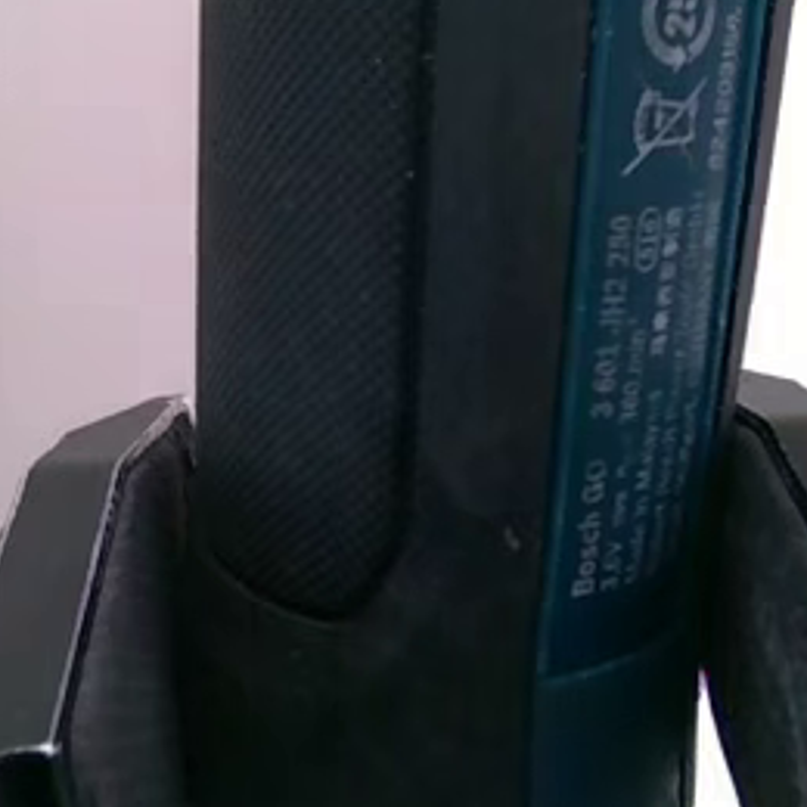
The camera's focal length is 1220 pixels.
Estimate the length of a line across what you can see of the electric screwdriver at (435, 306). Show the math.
True span ≈ 3.4 cm
Endpoints: (199, 304), (743, 309)
Apparent span = √((743 − 199)² + (309 − 304)²) = 544 px
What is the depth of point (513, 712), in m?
0.075
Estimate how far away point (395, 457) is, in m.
0.072
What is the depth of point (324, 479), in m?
0.074
